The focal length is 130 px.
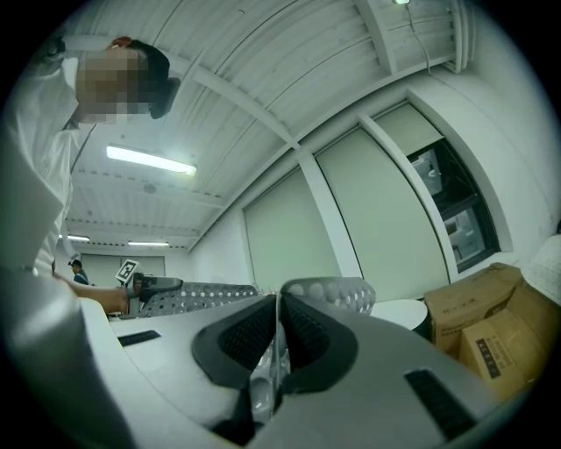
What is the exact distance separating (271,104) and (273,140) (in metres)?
0.546

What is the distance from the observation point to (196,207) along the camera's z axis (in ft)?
8.937

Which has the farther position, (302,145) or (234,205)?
(234,205)

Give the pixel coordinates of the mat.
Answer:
(331, 295)

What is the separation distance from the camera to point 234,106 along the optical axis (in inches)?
46.43

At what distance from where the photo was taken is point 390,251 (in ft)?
3.390

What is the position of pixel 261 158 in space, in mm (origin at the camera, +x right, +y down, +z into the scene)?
(-286, -1068, 1961)

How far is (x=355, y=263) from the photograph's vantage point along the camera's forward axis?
113.2cm

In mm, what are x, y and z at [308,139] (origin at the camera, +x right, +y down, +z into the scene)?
(400, -1168, 1600)

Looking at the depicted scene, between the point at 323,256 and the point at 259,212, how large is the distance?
1.289m

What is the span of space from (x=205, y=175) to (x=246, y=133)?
3.363 feet

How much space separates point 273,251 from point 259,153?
5.084 ft

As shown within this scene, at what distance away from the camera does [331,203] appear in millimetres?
1357

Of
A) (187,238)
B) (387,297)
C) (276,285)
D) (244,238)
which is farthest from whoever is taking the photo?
(187,238)

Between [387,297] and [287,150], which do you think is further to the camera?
[287,150]

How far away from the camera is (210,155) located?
1.701m

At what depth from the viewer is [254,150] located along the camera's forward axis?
1.858 metres

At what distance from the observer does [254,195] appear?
2324 mm
